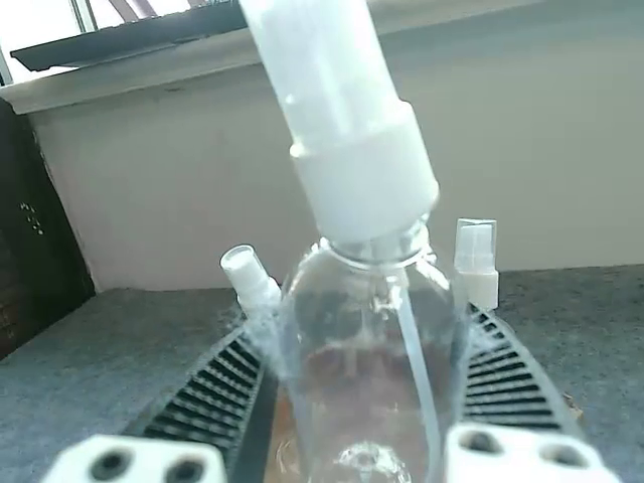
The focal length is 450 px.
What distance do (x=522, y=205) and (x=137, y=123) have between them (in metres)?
0.399

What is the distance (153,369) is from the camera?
41.2cm

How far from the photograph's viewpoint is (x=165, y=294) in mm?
563

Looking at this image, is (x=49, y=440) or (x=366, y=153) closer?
(x=366, y=153)

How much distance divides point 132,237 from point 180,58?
235mm

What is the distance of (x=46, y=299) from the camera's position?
0.540 metres

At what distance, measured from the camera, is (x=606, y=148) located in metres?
0.381

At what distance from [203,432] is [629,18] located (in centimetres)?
41.2

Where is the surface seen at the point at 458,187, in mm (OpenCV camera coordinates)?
(128, -48, 426)

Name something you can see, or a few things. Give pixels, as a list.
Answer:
- clear bottle [368,371]

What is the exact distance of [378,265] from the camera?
0.097 meters

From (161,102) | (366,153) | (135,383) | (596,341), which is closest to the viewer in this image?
(366,153)

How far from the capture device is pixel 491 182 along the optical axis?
1.366 ft

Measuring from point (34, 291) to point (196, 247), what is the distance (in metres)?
0.192

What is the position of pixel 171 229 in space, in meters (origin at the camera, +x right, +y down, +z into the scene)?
(-0.175, -0.011, 0.533)

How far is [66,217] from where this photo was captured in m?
0.565

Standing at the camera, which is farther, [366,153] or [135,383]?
[135,383]

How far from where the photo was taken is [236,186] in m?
0.487
